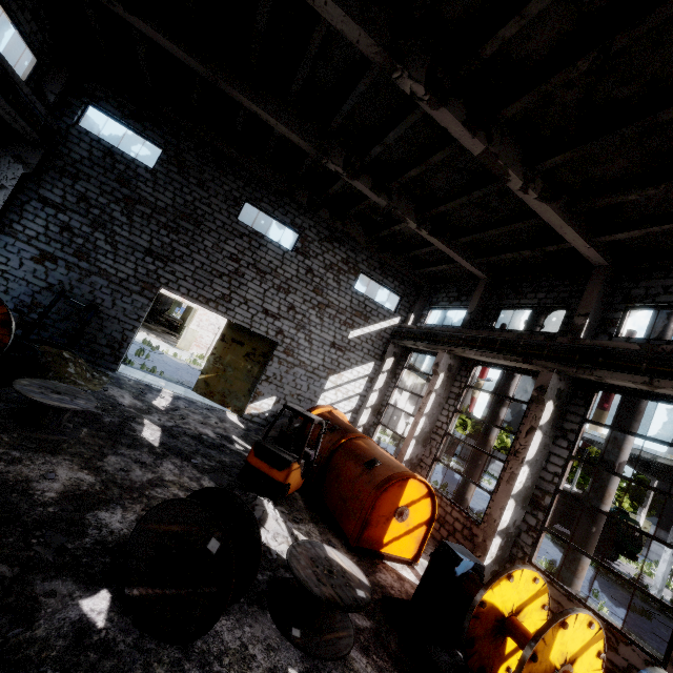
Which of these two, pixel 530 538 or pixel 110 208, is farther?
pixel 110 208

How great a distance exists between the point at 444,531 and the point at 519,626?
20.4ft

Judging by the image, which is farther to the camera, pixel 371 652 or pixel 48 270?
pixel 48 270

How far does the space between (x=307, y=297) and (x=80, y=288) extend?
9088 mm

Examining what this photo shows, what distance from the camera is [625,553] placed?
25422 millimetres

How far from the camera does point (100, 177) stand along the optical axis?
12.9 metres

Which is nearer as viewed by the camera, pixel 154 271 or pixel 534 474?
pixel 534 474

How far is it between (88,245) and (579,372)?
17069 mm

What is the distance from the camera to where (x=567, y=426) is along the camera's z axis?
955 cm

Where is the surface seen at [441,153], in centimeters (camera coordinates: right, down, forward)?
(299, -524, 960)

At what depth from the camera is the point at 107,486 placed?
6414mm

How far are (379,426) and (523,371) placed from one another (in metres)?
7.90

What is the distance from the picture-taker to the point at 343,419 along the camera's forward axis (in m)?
13.7

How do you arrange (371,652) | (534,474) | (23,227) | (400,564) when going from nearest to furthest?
(371,652)
(400,564)
(534,474)
(23,227)

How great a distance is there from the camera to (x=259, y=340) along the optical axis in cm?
1631

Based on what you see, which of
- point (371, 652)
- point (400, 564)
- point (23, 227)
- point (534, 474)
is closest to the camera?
point (371, 652)

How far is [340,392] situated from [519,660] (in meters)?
13.0

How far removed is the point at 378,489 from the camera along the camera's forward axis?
8.46 meters

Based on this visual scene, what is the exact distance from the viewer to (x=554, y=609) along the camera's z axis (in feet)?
26.3

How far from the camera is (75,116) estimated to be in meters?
12.5

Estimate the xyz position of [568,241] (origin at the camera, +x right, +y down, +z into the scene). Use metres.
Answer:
(6.81, -2.79, 9.88)

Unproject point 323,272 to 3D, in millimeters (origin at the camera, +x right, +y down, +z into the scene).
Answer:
(-645, -3120, 16500)

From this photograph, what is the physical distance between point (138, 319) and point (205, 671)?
12.7 m
